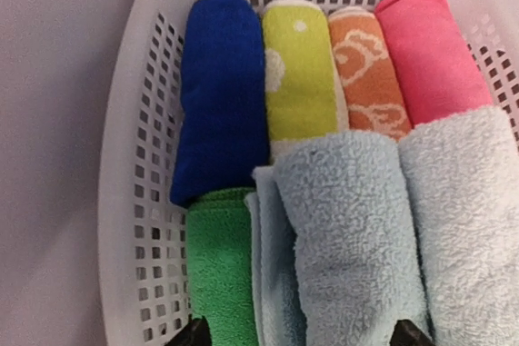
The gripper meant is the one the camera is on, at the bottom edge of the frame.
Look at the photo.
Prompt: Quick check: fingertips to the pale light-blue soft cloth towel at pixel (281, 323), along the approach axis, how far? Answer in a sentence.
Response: It's 0.022 metres.

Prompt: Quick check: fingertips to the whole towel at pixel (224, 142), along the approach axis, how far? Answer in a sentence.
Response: It's 0.090 metres.

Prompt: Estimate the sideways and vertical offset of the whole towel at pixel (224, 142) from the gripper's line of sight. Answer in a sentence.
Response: That's 0.041 metres left and 0.039 metres up.

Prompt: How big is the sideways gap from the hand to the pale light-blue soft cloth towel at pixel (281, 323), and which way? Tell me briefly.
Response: 0.008 metres left, more or less.

